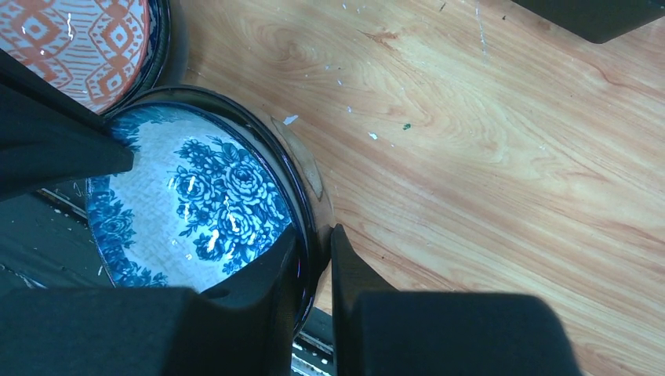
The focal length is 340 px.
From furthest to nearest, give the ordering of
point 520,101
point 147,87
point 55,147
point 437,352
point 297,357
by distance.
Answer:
point 297,357, point 520,101, point 147,87, point 55,147, point 437,352

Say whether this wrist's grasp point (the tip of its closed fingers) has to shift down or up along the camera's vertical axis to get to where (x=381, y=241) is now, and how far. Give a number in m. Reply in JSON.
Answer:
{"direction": "down", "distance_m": 0.023}

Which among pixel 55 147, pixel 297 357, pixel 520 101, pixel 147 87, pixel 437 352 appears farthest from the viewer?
pixel 297 357

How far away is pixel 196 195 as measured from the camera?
176mm

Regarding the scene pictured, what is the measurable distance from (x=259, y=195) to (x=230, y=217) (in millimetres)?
23

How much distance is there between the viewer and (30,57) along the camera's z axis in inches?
8.22

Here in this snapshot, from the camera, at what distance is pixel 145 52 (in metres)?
0.179

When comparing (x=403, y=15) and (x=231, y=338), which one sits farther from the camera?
(x=403, y=15)

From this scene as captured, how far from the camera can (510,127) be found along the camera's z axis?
0.241 metres

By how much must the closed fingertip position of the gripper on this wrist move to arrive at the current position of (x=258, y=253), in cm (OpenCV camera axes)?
(-3.1, 1.5, 2.6)

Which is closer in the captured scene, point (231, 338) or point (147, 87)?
point (231, 338)

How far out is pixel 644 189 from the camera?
23.7 centimetres

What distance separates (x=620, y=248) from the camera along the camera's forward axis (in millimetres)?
242

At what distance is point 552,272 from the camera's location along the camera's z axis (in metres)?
0.247

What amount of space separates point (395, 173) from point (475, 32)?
0.114 metres

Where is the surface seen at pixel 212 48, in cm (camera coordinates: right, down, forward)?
(-8.9, -10.4, 25.3)

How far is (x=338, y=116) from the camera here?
250mm

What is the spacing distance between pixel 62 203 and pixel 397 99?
0.282 metres

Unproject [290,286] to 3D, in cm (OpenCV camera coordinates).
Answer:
(-1.2, 3.0, 10.1)

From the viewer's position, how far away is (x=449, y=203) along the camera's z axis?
0.817 ft

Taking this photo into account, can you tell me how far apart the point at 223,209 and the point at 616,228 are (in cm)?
27.2

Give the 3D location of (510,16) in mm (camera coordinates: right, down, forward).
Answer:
(127, -119, 235)

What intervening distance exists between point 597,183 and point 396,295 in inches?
10.90

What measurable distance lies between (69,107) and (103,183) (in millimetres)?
43

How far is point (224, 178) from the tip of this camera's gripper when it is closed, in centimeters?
5.7

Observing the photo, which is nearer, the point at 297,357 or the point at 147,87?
the point at 147,87

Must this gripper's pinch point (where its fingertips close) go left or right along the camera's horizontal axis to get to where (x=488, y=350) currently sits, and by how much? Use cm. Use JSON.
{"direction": "right", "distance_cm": 2.1}
